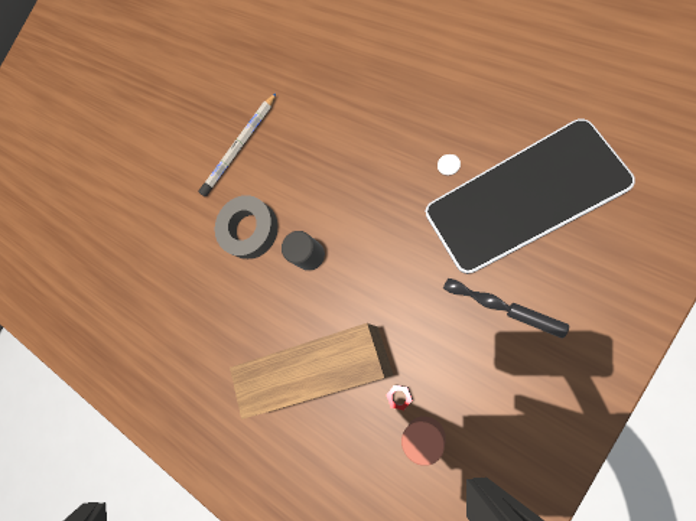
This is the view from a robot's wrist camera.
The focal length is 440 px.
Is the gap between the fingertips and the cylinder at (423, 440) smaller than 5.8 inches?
no
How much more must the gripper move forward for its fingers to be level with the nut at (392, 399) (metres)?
Around 0.263 metres to go.
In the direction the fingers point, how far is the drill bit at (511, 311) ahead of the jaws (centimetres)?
Approx. 24.2 centimetres.
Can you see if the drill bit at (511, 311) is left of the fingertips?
no
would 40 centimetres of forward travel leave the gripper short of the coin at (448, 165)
no
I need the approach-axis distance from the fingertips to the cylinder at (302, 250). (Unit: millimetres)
Estimated 296 millimetres.
